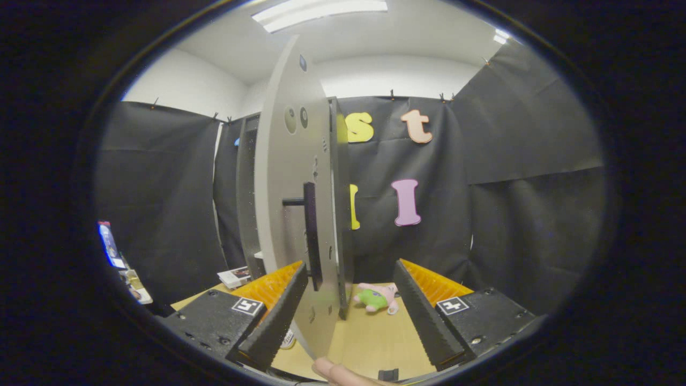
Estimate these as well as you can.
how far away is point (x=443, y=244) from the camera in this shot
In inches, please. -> approx. 36.8 in
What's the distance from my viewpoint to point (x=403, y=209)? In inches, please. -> approx. 38.6 in
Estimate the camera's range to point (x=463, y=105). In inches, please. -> approx. 30.5 in
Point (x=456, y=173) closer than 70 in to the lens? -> yep
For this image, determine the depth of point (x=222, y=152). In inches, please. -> approx. 39.9 in
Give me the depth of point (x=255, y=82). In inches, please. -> approx. 58.3 in
